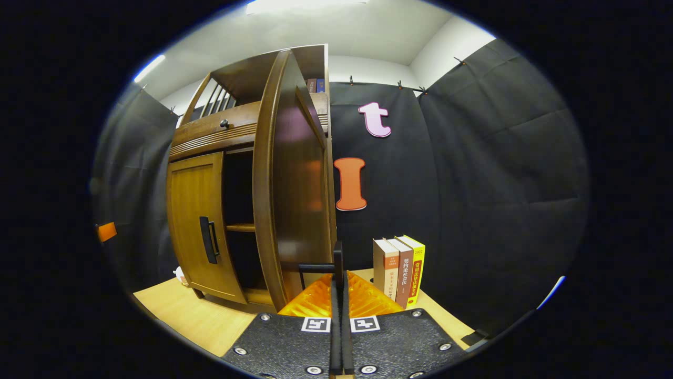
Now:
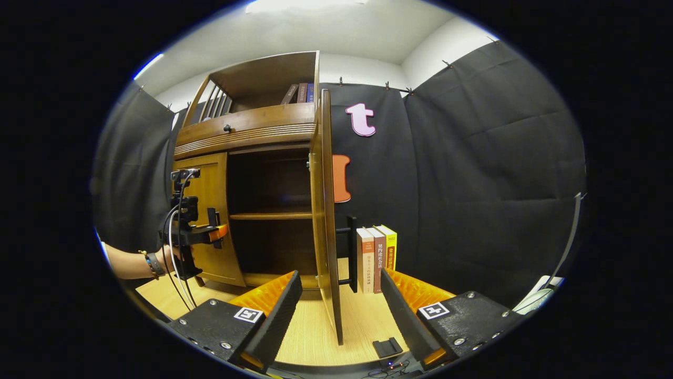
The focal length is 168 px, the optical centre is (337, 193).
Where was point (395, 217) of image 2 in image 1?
[414, 224]
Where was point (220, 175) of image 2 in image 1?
[215, 177]
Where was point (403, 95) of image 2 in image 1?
[416, 94]
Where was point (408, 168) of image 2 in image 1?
[427, 171]
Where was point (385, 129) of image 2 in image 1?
[401, 129]
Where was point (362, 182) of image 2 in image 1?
[378, 187]
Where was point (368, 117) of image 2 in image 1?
[382, 116]
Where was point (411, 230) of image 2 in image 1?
[432, 239]
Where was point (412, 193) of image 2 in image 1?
[432, 198]
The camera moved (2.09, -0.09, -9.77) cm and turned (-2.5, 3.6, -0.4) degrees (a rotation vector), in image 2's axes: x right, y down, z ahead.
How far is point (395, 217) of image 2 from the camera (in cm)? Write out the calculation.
Match in image 1: (414, 224)
Lens distortion: too large to triangulate
Depth by eye ≈ 103.9 cm
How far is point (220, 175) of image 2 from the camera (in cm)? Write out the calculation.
Match in image 1: (215, 177)
Lens distortion: too large to triangulate
Depth by eye ≈ 45.0 cm
